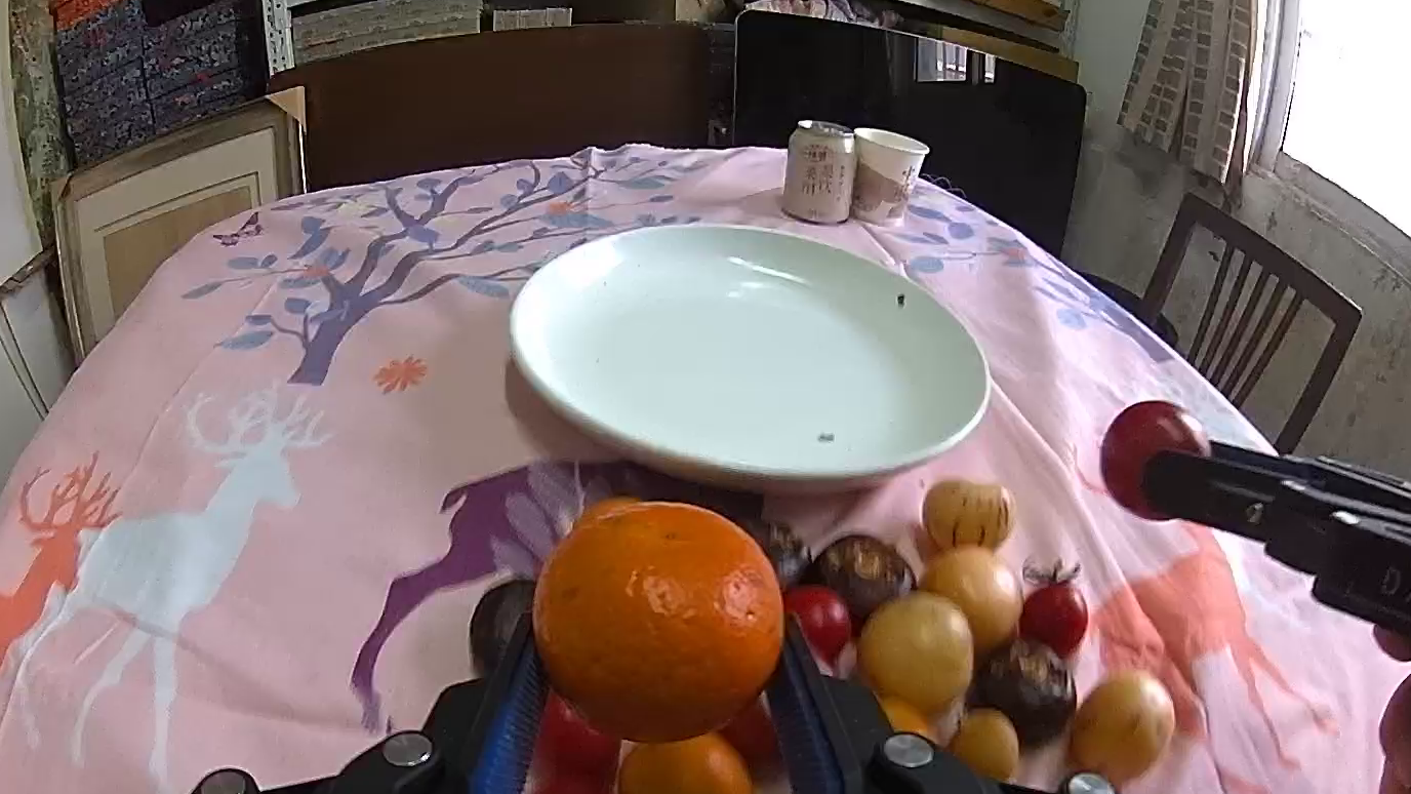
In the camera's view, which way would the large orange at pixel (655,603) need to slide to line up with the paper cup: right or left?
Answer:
right
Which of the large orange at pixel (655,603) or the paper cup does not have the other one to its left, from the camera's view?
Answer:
the large orange
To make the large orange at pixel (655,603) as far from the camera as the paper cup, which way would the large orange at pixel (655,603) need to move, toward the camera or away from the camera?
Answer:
away from the camera
